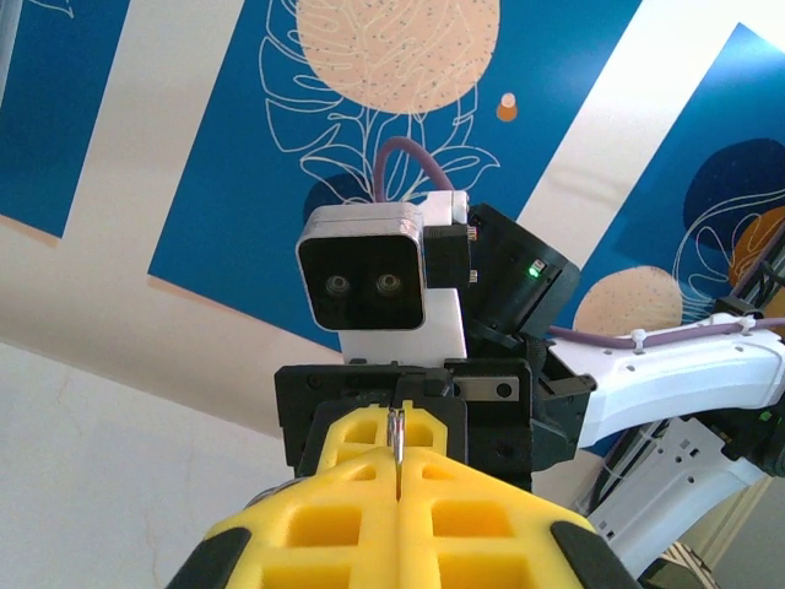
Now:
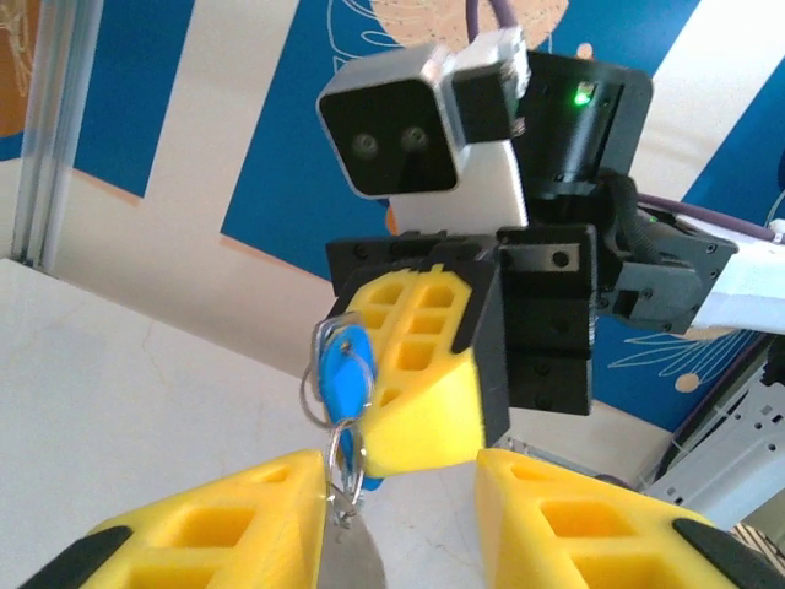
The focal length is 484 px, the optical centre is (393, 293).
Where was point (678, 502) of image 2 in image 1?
[608, 535]
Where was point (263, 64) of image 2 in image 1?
[192, 104]
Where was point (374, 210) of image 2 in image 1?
hidden
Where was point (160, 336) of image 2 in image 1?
[79, 386]
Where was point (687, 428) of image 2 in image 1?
[616, 452]
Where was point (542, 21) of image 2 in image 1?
[468, 71]
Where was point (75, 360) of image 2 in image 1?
out of view
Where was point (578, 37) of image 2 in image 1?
[502, 87]
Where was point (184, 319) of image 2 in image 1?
[108, 365]
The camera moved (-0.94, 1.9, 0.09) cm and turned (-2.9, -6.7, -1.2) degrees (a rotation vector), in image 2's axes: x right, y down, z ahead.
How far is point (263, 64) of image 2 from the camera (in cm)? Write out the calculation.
In image 1: (192, 104)
Lens distortion: small
Without the rotation = (192, 104) rotated by (2.9, 6.7, 1.2) degrees = (256, 80)
Disparity in y = 80 − 64 = 16 px
Pixels from centre = 80 − 293 = -213 px
Depth = (focal length × move down − pixels from centre × move ahead) / disparity = (484 × 1.9 − (-213) × 0.09) / 16 = (919.6 − (-19.17)) / 16 = 938.77 / 16 = 58.7 cm
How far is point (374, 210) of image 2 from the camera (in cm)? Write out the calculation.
In image 1: hidden, so can't triangulate
Depth ≈ 65.5 cm
